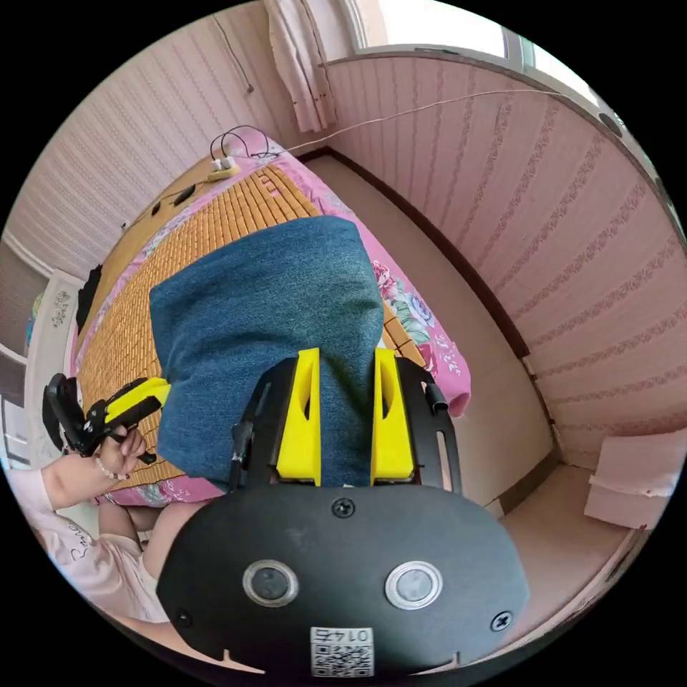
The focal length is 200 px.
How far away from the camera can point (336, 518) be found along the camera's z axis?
41mm

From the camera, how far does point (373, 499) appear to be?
4.5 cm

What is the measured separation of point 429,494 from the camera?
45mm

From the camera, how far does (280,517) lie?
4.1 centimetres

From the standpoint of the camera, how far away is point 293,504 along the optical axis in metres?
0.044

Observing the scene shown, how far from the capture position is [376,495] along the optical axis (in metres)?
0.046

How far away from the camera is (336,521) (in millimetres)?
41

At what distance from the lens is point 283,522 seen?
0.130 feet

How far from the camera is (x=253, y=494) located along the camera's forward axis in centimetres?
4.6
